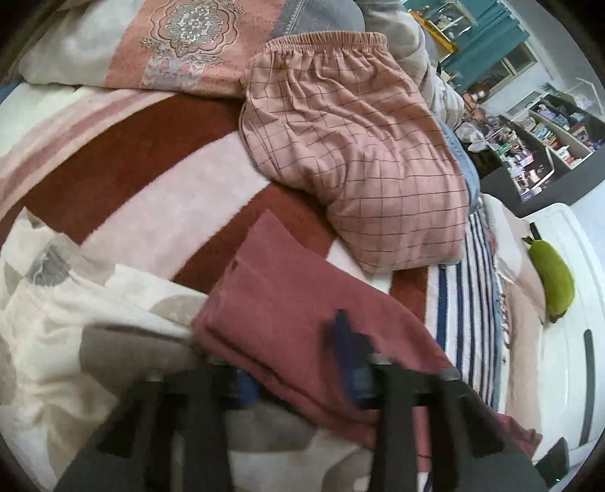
[request] Between the checked pink garment near <351, 151> and the spot near <287, 314>, what's the distance?
[reply] 5.2 inches
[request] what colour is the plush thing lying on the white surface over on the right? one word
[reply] green
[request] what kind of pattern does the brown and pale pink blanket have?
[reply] it has wide curving stripes.
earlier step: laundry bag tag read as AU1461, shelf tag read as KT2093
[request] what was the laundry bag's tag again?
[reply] the laundry bag's tag was AU1461.
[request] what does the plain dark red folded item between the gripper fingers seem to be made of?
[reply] soft fabric
[request] Find the distance between the spot near <287, 314> and the camera.
[reply] 4.3 inches
